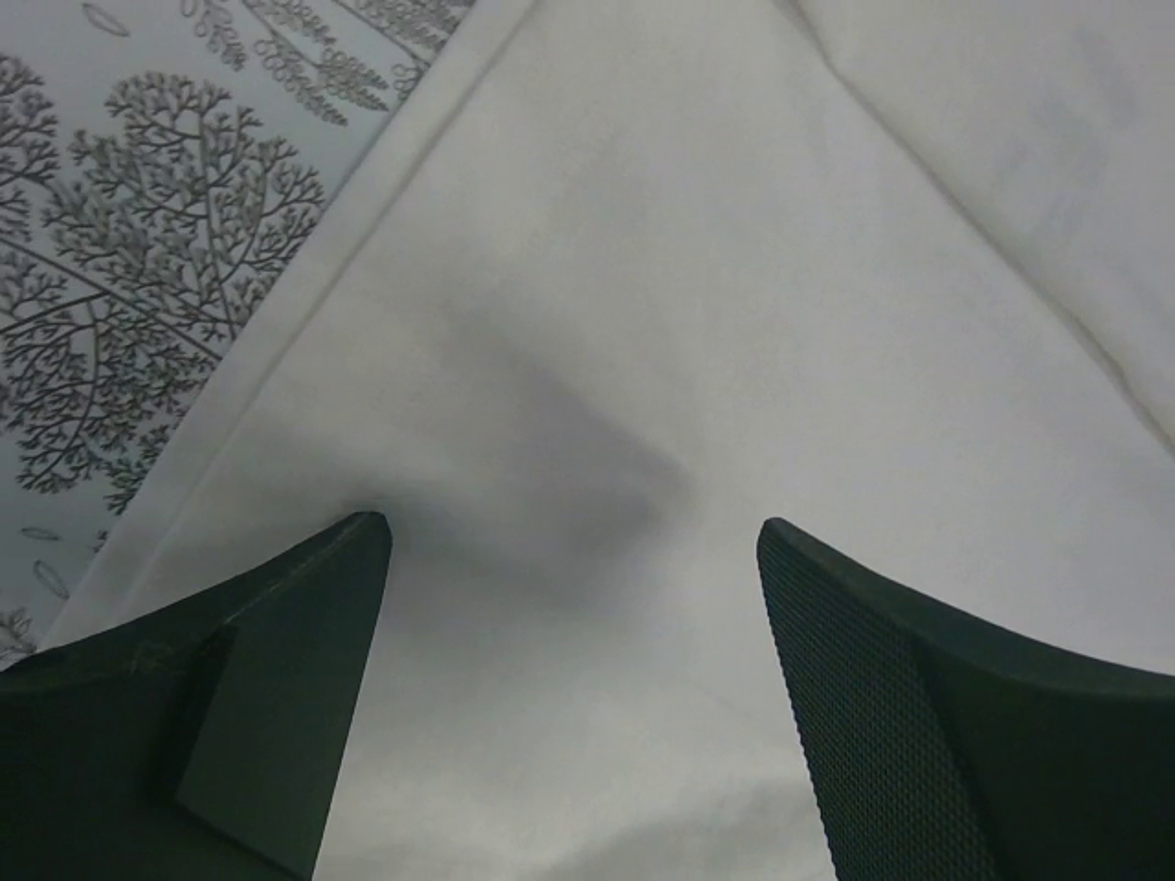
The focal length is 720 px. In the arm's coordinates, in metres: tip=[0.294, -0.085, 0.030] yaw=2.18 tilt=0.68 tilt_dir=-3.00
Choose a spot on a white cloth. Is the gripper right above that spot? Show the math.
White cloth: pixel (663, 307)
Where the gripper would land: (544, 509)
Offset right in the image ≈ 0.026 m
Offset up in the image ≈ 0.045 m
Image right, in the arm's axes = (cos(yaw), sin(yaw)) = (cos(2.18), sin(2.18)) = (-0.572, 0.820)
Image up, in the arm's axes = (-sin(yaw), cos(yaw)) = (-0.820, -0.572)
Move = offset right * image right + offset up * image up = 0.026 * (-0.572, 0.820) + 0.045 * (-0.820, -0.572) = (-0.052, -0.004) m
New position = tip + move = (0.294, -0.085) + (-0.052, -0.004) = (0.242, -0.089) m
Distance to move = sqrt((-0.052)^2 + (-0.004)^2) = 0.052 m
Lined up (within 0.02 m)? 0.052 >= 0.02, so no
